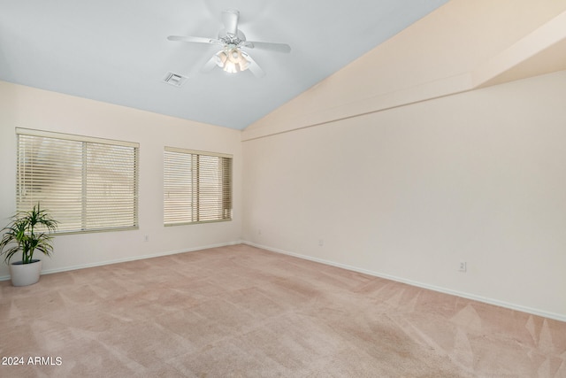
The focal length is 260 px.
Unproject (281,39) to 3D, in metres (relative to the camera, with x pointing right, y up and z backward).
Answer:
(-0.02, 1.96, -3.42)

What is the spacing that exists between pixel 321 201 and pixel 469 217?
2153 mm

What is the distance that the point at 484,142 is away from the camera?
3.01 m

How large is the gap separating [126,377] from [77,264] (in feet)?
10.5

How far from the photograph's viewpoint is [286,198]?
522cm

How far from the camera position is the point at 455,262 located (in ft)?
10.4

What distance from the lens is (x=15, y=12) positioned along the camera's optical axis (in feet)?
8.33

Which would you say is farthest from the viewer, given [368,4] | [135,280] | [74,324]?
[135,280]

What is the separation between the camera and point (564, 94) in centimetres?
256

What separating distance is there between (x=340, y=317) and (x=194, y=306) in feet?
5.08

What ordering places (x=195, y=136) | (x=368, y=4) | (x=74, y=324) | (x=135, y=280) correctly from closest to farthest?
(x=74, y=324) < (x=368, y=4) < (x=135, y=280) < (x=195, y=136)

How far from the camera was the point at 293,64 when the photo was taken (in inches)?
157

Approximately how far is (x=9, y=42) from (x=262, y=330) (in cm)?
410

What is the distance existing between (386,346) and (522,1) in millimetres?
3704

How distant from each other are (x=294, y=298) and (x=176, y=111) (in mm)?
3923

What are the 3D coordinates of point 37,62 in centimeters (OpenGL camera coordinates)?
(-305, 157, -324)

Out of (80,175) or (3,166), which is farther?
(80,175)

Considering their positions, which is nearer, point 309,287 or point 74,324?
point 74,324

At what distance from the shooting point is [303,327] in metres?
2.41

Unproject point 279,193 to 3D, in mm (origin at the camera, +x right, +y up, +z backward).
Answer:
(-82, -91, -5367)

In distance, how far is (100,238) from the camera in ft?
14.1

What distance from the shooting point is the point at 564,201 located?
257 centimetres

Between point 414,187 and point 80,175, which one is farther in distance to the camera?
point 80,175
